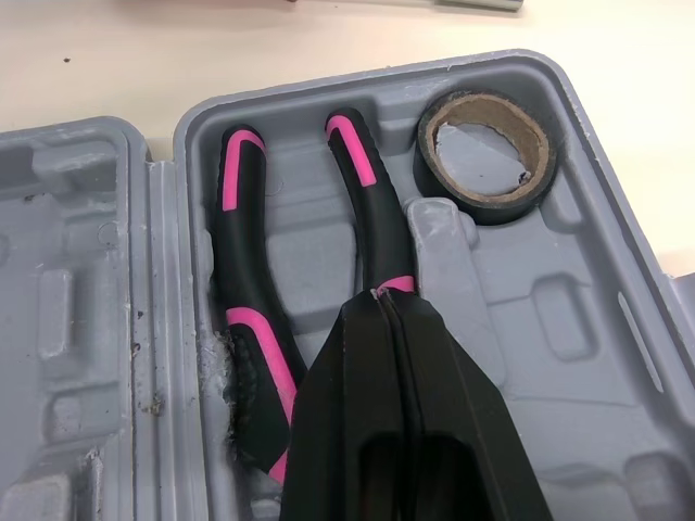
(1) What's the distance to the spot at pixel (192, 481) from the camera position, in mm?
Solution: 92 mm
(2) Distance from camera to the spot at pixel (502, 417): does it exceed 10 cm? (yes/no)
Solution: no
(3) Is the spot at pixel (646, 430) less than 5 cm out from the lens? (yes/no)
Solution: no
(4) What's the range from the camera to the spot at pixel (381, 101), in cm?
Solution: 12.6 cm
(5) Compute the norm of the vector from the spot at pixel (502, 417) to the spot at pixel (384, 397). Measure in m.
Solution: 0.017 m
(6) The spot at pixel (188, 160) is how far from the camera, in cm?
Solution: 12.1 cm
